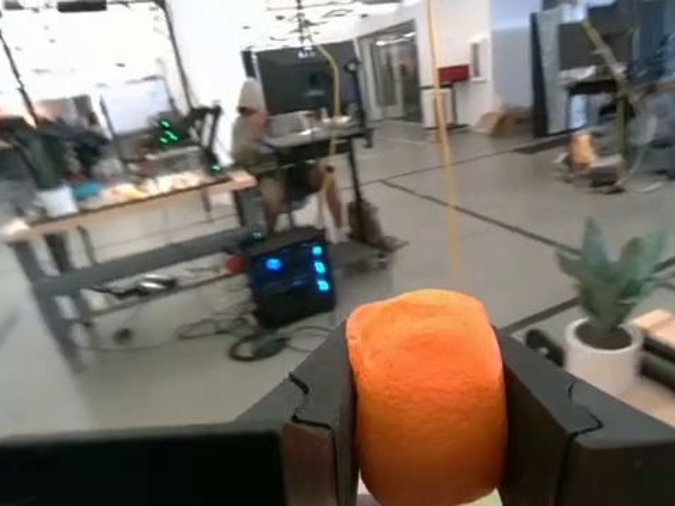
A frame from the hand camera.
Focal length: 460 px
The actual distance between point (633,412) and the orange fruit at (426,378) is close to 3.1 centimetres.
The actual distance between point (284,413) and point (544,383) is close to 4.1 centimetres.
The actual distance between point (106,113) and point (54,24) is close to 66.0 centimetres.
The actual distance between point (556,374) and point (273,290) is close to 240.2 centimetres.
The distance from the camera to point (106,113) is 374.3 centimetres.
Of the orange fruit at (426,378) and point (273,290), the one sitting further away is point (273,290).
